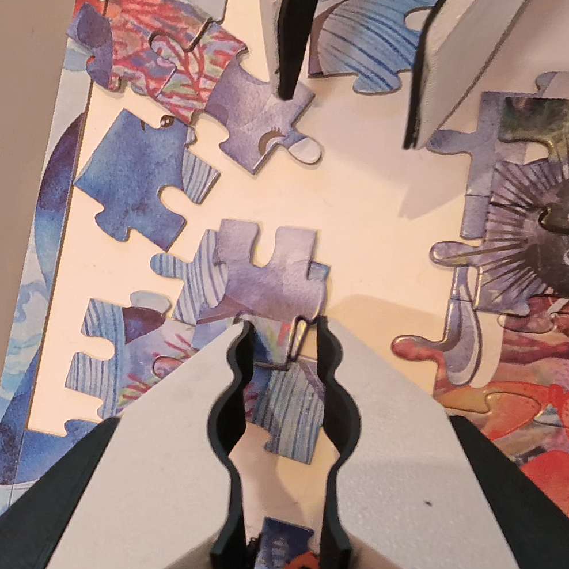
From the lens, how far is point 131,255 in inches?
6.91

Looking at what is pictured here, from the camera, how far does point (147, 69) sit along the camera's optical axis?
0.630 ft

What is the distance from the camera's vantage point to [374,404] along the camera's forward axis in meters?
0.094

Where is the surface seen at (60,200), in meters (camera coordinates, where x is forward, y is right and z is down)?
(0.186, -0.085, -0.029)

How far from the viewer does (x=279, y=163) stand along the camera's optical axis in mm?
174

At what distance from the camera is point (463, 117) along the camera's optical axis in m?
0.166

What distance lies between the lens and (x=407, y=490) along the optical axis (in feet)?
0.237

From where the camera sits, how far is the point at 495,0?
109 mm

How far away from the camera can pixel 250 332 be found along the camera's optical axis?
13.0cm

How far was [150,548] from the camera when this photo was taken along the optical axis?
62mm
